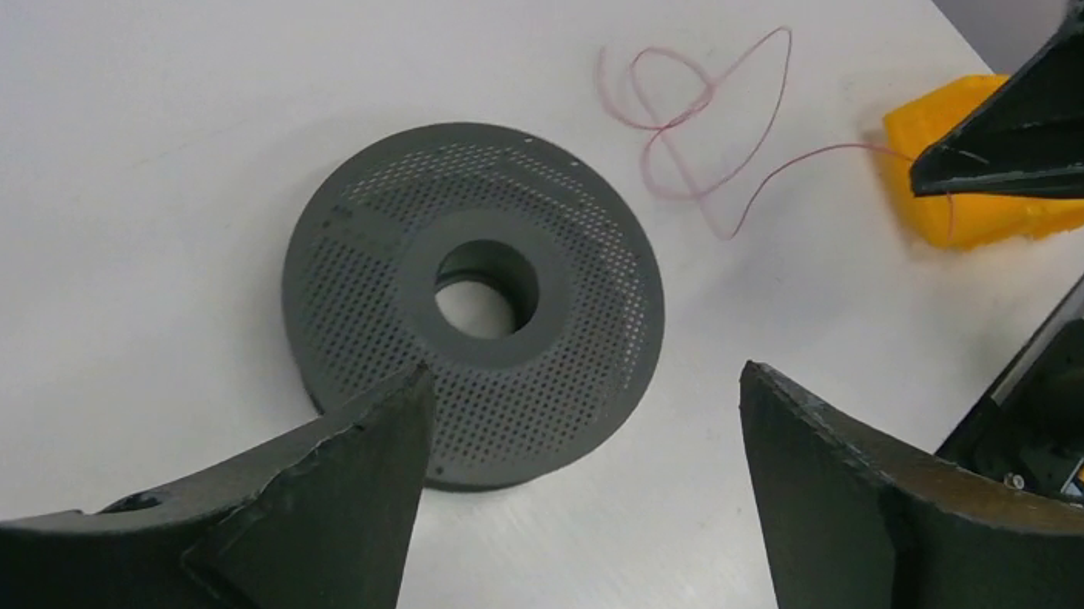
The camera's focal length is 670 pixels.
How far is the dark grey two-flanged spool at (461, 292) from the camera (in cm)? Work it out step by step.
Actual size ≈ 19.7 cm
Opposite edges: (316, 194), (633, 409)
Apparent size = √((633 − 316)² + (409 − 194)²) = 383 px
Distance = focal length × actual size ÷ apparent size = 670 × 19.7 ÷ 383 = 34.5 cm
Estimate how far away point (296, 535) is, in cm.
8.0
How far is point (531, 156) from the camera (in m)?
0.386
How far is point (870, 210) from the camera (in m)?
0.544
